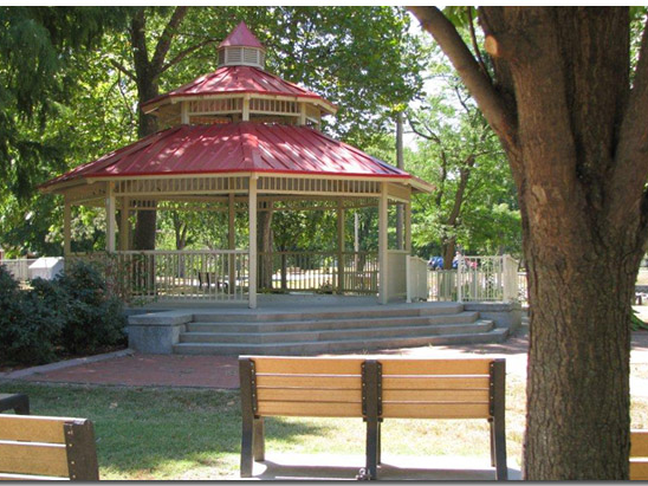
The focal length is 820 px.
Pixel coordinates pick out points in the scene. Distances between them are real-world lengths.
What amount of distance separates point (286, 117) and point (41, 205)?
14855mm

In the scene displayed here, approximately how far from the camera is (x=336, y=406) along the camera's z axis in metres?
6.00

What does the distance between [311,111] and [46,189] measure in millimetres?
6585

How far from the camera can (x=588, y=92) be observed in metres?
3.93

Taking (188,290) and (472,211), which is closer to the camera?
(188,290)

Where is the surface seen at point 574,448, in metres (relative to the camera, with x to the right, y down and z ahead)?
(1.18, 0.97, 3.88)

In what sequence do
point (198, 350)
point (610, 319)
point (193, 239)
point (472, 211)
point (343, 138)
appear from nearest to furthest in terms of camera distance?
point (610, 319) → point (198, 350) → point (343, 138) → point (472, 211) → point (193, 239)

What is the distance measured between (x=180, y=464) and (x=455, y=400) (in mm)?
2293

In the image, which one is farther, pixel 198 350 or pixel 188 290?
pixel 188 290

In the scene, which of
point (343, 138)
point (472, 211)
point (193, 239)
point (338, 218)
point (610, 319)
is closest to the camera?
point (610, 319)

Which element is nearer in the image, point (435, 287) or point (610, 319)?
point (610, 319)

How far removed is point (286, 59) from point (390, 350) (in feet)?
40.1

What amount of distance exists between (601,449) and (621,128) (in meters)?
1.51

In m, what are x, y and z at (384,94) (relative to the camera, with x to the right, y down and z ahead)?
(1.74, -4.27, 23.58)

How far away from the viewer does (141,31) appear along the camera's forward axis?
80.5 ft

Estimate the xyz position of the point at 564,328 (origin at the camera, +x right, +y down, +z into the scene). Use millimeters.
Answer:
(1137, 402, 3898)

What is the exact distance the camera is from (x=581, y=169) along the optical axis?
12.7 feet

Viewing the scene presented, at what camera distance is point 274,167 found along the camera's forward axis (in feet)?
54.0

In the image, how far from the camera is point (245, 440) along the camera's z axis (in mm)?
5963

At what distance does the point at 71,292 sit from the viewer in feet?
48.6

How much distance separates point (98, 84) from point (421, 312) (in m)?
17.5

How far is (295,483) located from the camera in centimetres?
568

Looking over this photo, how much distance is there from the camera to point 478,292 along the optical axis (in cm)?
1879
